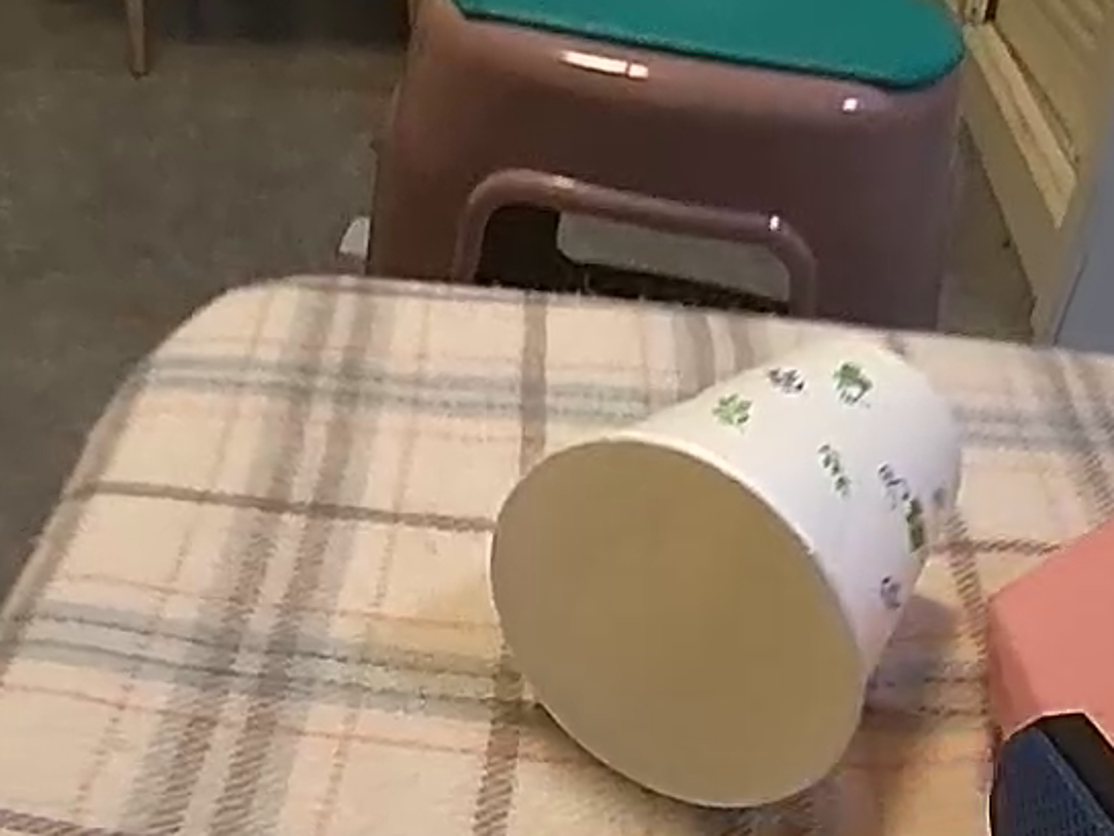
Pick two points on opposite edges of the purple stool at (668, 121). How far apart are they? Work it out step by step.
Real size ≈ 31.9 cm
Edges: (395, 94), (956, 151)
Size in the image = √((956 - 395)² + (151 - 94)²) = 564 px
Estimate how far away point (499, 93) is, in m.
0.666
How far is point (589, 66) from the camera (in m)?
0.648
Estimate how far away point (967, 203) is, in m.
1.539
